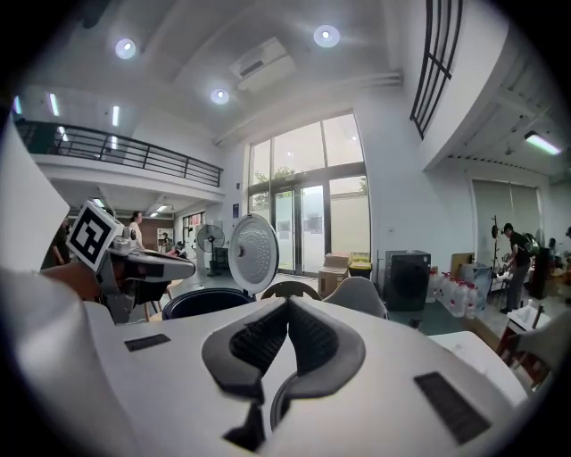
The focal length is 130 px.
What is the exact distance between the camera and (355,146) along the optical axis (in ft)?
9.883

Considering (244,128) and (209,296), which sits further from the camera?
(244,128)

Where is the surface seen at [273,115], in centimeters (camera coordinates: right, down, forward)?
(-48.4, -380.2, 359.1)

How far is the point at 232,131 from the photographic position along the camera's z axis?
4.162m

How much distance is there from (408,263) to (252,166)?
5283 millimetres

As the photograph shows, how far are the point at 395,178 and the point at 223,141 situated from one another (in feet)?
19.880

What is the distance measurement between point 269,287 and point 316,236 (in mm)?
2505

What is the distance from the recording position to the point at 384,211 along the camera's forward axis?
2520mm

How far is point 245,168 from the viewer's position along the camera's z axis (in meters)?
4.530

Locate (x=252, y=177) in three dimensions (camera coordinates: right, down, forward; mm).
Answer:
(-1339, -2042, 4710)

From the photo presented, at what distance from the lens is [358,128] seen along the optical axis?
9.212 ft

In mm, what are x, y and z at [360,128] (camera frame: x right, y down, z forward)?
(1836, -2646, 2688)

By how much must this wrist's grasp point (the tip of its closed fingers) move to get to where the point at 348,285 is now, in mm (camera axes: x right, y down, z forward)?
(525, 402, 966)

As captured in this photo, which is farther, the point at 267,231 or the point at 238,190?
the point at 238,190

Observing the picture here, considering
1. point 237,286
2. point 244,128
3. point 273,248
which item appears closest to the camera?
point 273,248

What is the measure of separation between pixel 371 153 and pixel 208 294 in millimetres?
3746

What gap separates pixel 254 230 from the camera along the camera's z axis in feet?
1.498

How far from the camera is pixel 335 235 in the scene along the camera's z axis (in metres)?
3.324

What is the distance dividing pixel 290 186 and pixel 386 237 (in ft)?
9.478

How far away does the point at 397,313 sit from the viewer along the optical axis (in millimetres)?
1541

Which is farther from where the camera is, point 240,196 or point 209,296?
point 240,196

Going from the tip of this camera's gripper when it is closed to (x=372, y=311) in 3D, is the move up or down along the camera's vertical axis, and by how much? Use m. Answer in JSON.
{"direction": "down", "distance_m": 0.580}

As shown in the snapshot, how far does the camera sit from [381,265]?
2274 millimetres

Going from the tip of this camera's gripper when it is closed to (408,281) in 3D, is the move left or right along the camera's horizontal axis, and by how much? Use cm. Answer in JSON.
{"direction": "right", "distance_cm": 177.2}

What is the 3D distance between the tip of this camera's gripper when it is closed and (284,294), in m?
1.338

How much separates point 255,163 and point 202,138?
8.340 ft

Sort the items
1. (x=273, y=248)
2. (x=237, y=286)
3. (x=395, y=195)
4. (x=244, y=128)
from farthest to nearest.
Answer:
(x=244, y=128) > (x=237, y=286) > (x=395, y=195) > (x=273, y=248)
